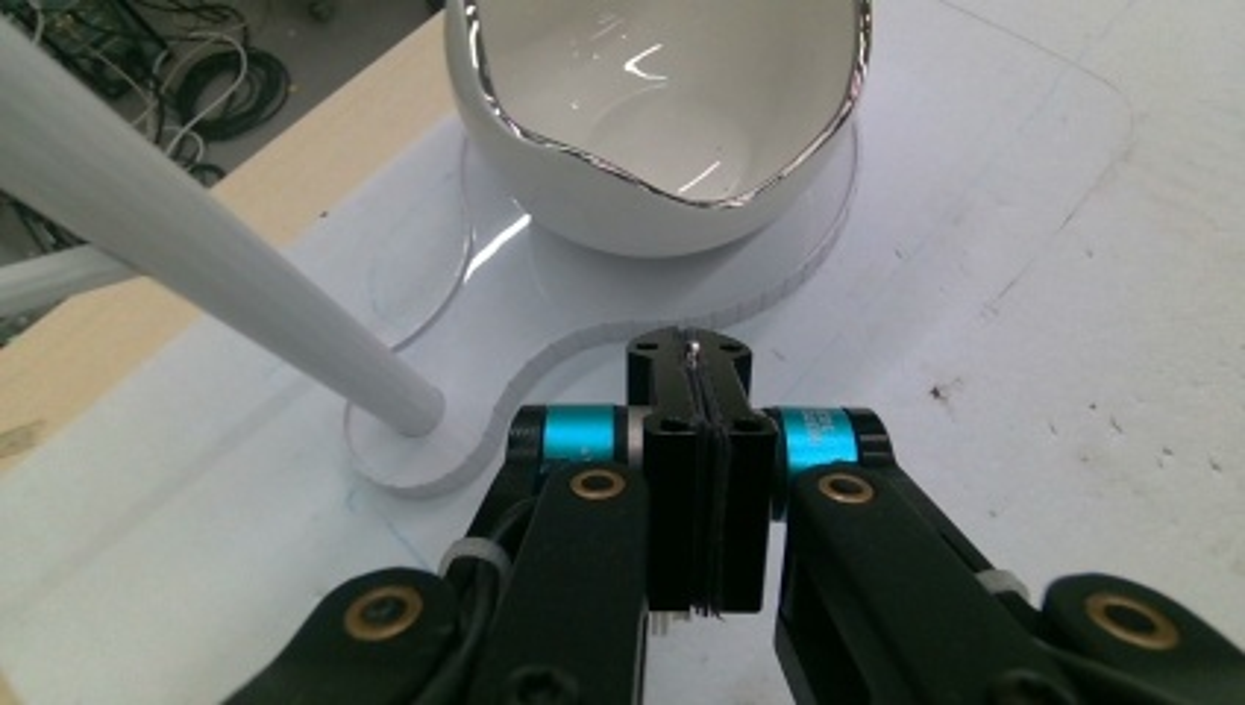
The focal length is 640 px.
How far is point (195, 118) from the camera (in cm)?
123.0
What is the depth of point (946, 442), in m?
0.222
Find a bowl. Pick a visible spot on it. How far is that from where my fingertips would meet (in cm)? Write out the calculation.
Where the fingertips would meet: pixel (677, 394), depth ≈ 11.4 cm
Bowl: pixel (656, 110), depth ≈ 26.3 cm
Ahead = object depth − fingertip depth = 26.3 − 11.4 = 14.9 cm
Right of the fingertips ≈ 0.4 cm
Down from the fingertips ≈ -10.8 cm
Distance = √(ahead² + right² + down²) = √(14.9² + 0.4² + (-10.8)²) = 18.4 cm
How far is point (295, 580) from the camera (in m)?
0.228
